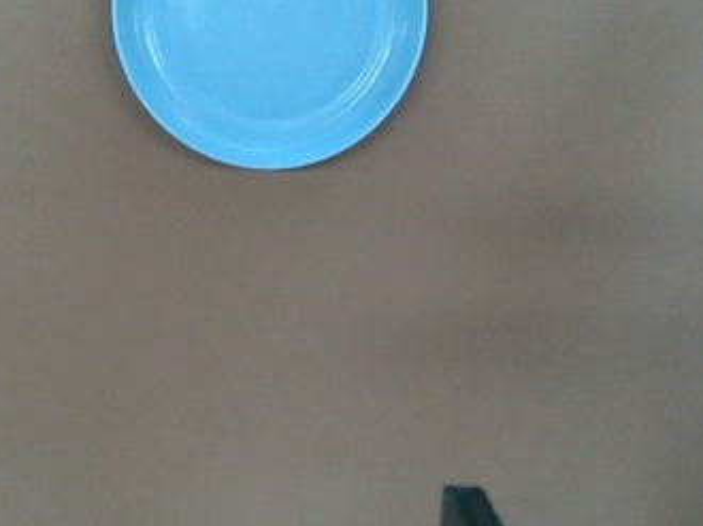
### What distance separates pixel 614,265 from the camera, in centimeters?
About 59.9 centimeters.

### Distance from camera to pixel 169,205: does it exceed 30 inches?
no

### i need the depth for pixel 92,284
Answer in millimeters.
Roughly 574 millimeters from the viewpoint.

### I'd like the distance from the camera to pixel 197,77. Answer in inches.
Depth: 20.9 inches.

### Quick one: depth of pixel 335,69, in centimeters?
That's 53.7 centimeters.

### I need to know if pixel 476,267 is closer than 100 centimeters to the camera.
yes

